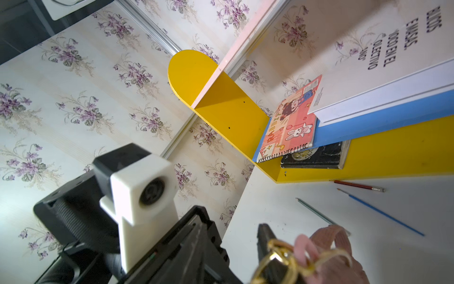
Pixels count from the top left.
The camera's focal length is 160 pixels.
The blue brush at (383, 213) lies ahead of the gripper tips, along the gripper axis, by 15.7 centimeters.
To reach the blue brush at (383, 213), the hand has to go right.
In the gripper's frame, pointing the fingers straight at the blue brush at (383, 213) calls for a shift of 30.0 centimeters to the right and 16.8 centimeters down.
